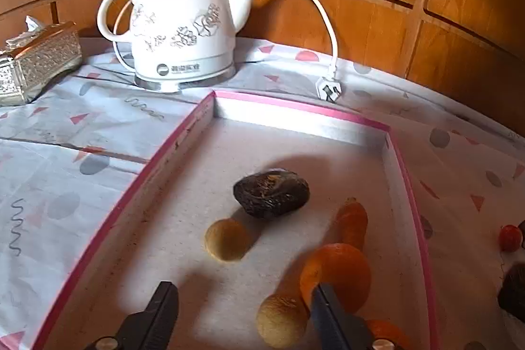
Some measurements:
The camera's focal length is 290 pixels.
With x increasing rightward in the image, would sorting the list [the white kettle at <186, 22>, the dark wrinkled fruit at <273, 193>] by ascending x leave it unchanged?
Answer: yes
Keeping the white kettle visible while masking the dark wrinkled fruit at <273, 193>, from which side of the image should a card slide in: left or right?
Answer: right
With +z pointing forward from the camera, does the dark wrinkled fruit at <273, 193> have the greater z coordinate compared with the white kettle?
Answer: no
